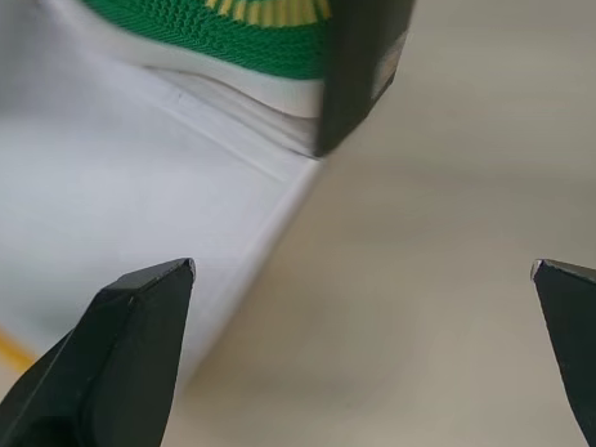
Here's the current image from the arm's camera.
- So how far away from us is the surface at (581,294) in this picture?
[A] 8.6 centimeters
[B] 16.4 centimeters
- A
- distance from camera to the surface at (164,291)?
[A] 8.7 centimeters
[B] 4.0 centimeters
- A
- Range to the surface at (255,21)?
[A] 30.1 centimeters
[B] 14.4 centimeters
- B
